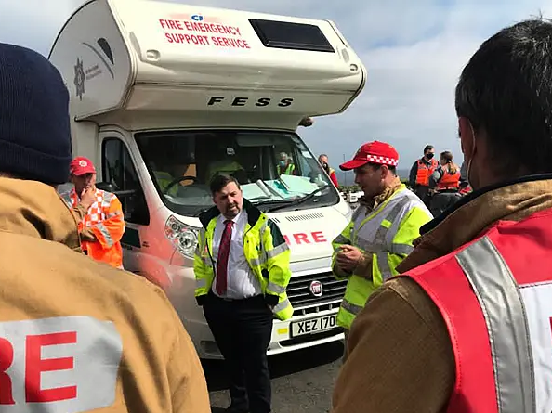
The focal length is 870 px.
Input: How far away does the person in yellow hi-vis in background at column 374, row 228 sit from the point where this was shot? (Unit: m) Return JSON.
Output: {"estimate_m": 4.90}
